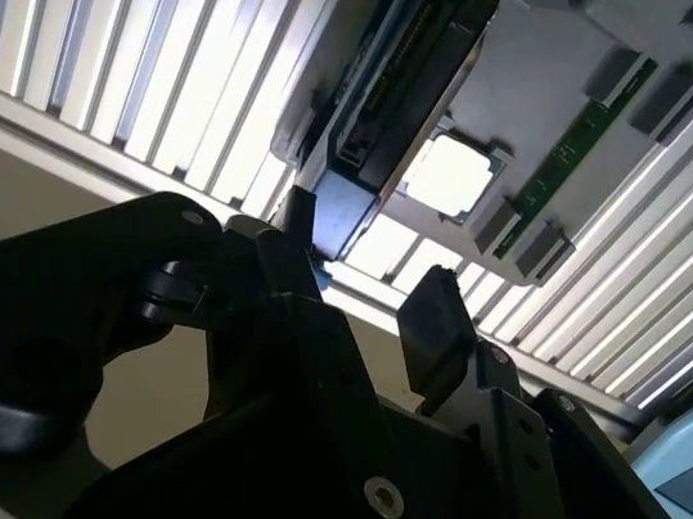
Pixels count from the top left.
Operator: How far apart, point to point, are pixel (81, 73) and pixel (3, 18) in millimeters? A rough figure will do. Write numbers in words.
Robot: Forty-seven millimetres.
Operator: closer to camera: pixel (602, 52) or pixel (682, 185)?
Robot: Pixel (602, 52).
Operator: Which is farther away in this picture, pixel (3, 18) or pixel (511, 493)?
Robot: Pixel (3, 18).
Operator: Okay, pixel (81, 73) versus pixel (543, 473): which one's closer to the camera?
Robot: Pixel (543, 473).
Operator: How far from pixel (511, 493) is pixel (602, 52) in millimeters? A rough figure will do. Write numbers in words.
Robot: Two hundred seventy-nine millimetres.
